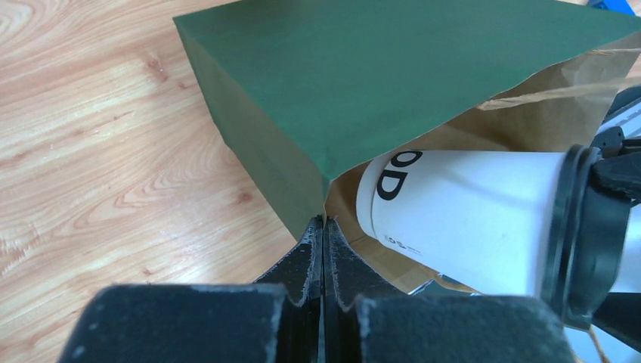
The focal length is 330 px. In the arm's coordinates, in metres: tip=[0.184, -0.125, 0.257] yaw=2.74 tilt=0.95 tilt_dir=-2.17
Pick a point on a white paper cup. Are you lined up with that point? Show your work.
White paper cup: pixel (469, 219)
Spot straight below the gripper: (268, 205)
Offset right in the picture ~ 0.065 m
Offset up in the picture ~ 0.003 m
Picture right, in the arm's axes = (cos(yaw), sin(yaw)) = (cos(2.74), sin(2.74)) = (-0.920, 0.391)
Picture up, in the arm's axes = (-sin(yaw), cos(yaw)) = (-0.391, -0.920)
Move = offset right * picture right + offset up * picture up = 0.065 * (-0.920, 0.391) + 0.003 * (-0.391, -0.920) = (-0.061, 0.023) m
Target = tip + move = (0.184, -0.125) + (-0.061, 0.023) = (0.123, -0.102) m
Distance to move = sqrt((-0.061)**2 + 0.023**2) = 0.065 m
Lined up (within 0.02 m)? 0.065 >= 0.02, so no
